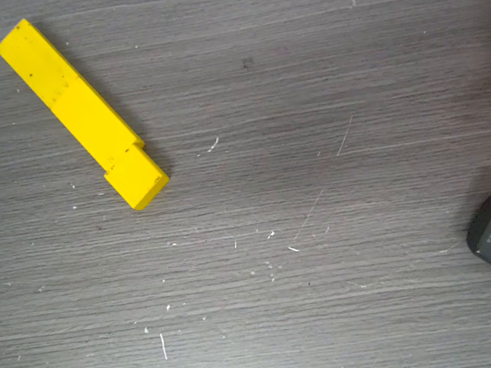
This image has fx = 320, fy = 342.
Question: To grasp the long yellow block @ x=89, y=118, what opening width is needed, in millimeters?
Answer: Approx. 31 mm.

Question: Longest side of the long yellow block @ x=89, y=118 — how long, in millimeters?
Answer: Approx. 157 mm.

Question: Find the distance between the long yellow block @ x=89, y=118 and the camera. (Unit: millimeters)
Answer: Approx. 223 mm.

